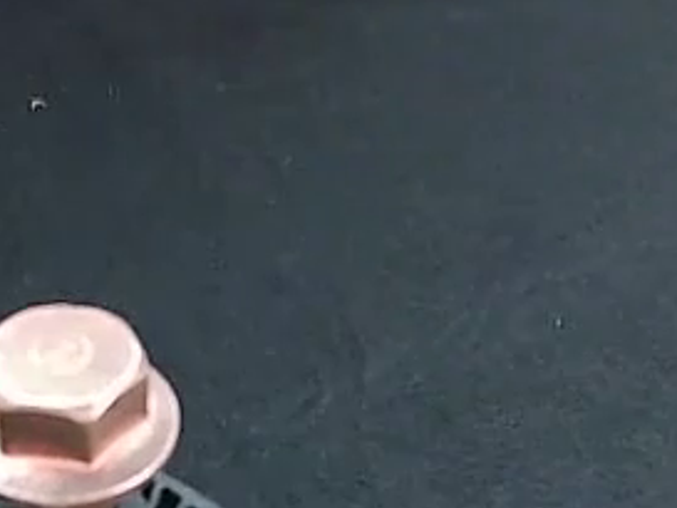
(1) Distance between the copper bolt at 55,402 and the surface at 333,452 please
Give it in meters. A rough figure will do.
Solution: 0.22 m.
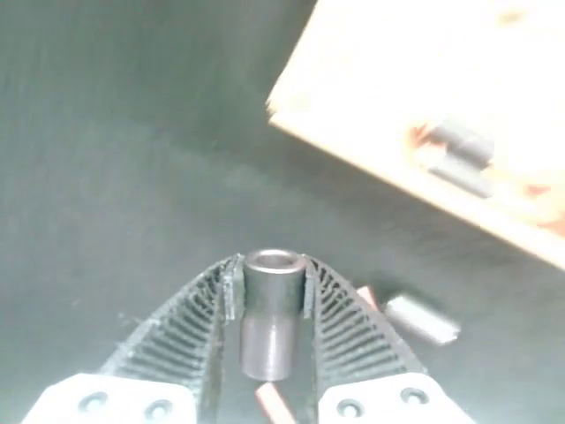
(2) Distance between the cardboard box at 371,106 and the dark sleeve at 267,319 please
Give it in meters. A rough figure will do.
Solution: 0.14 m.
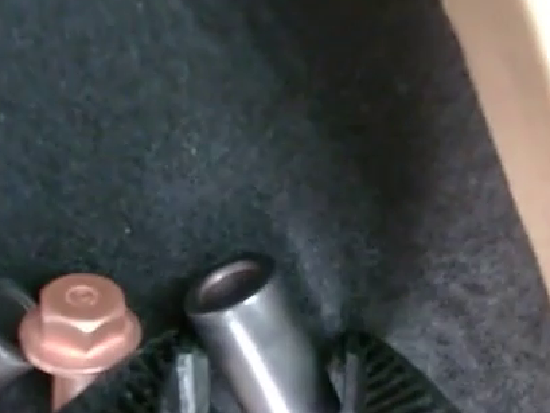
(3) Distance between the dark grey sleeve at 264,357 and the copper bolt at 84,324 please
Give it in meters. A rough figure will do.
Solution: 0.03 m.
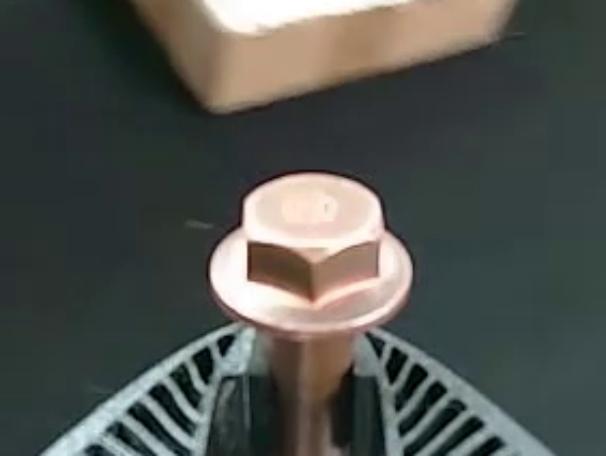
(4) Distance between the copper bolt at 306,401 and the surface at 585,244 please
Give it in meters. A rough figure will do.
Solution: 0.38 m.
